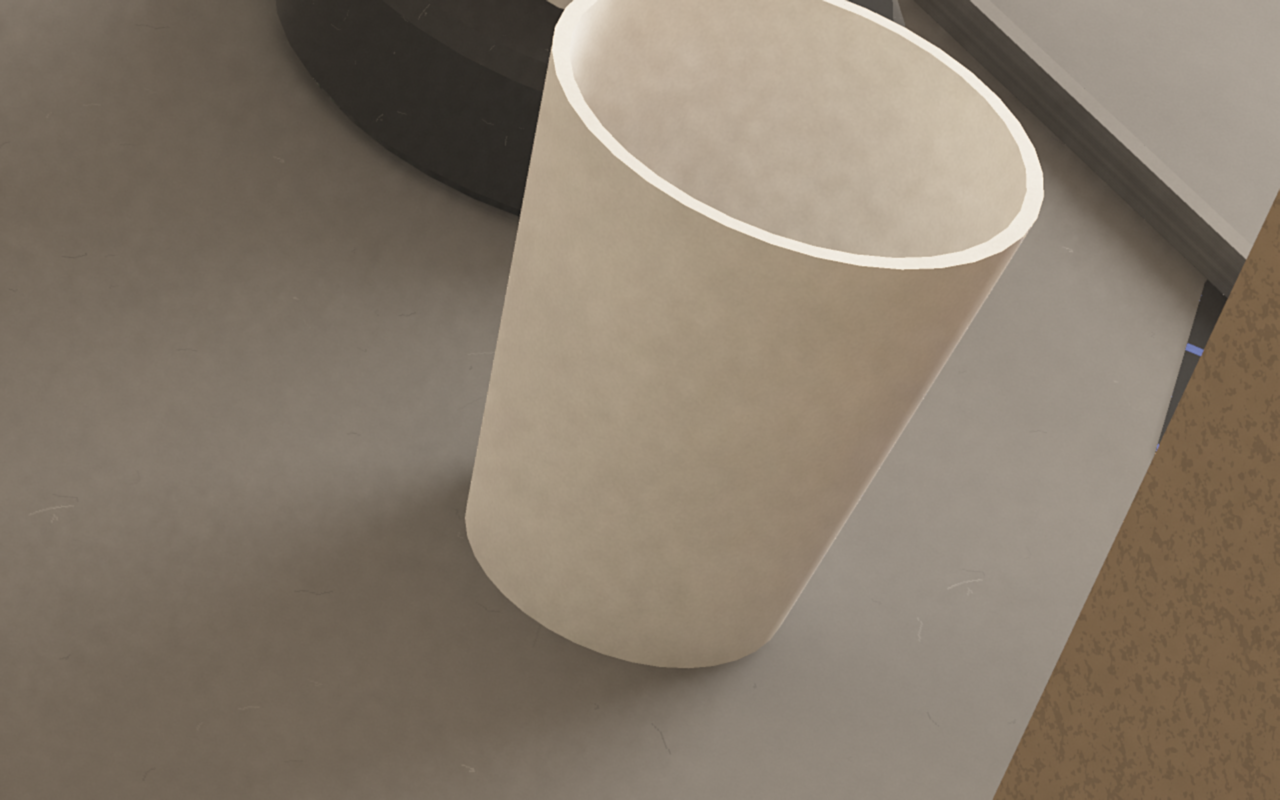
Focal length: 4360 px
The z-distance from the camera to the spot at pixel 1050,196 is 37.0 inches.
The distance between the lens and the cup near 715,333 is 28.1 inches.
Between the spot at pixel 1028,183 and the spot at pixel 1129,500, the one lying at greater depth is the spot at pixel 1129,500.
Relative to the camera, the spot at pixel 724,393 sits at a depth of 28.4 inches.
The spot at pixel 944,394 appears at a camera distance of 34.0 inches.
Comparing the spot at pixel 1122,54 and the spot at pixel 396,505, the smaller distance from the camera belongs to the spot at pixel 396,505.
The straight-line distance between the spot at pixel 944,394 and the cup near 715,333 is 6.3 inches.
